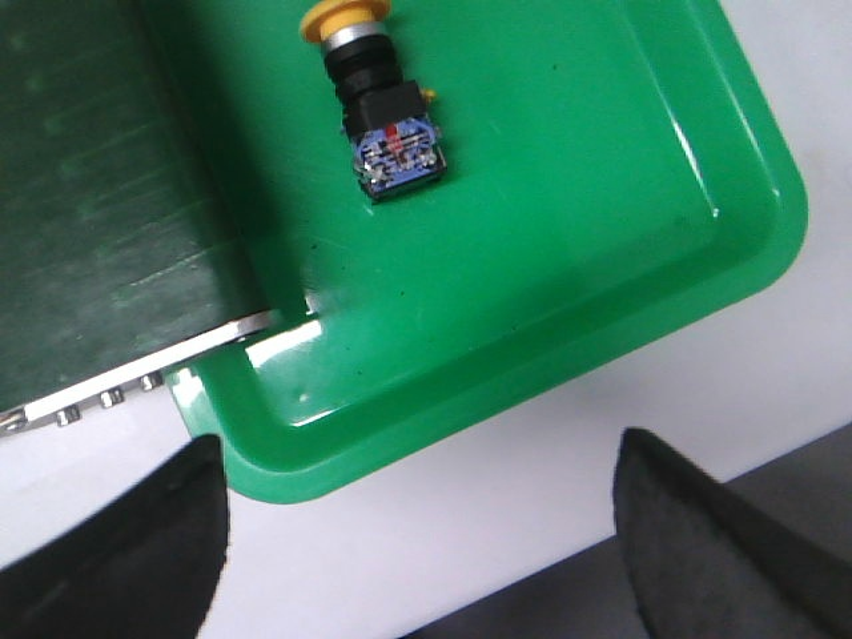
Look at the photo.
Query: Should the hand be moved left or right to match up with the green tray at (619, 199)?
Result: Right.
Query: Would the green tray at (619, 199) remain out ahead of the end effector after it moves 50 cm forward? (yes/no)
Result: No.
